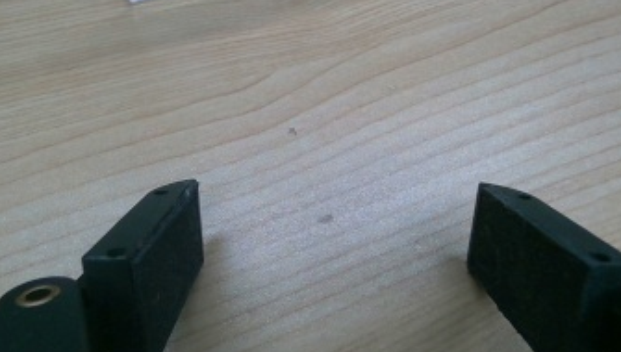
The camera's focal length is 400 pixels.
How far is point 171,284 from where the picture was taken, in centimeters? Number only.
7.5
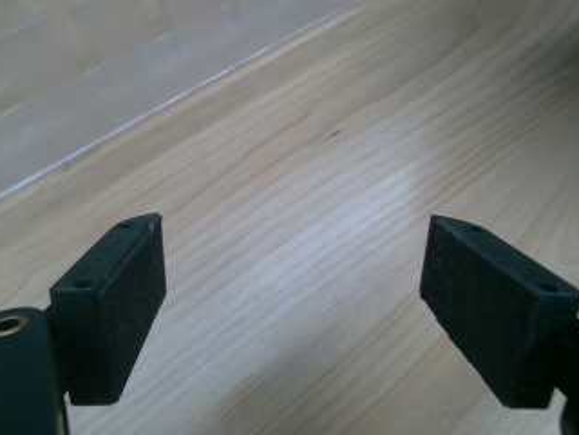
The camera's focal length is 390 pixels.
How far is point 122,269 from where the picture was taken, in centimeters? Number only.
6.8
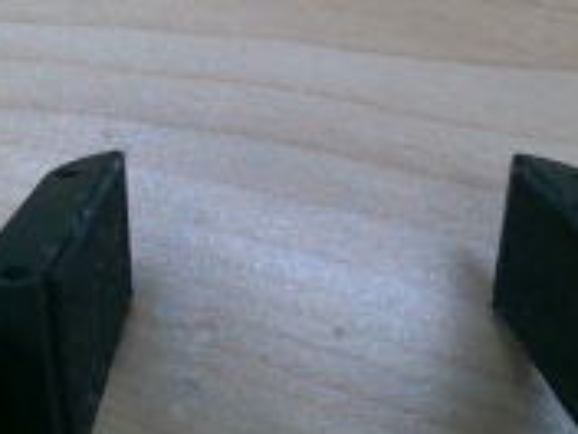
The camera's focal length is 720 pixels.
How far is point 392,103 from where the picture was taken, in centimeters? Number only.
12.5
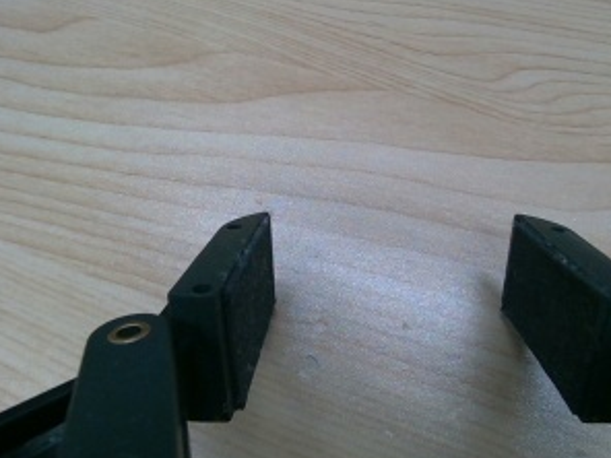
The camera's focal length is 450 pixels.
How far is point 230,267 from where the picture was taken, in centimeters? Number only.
7.3
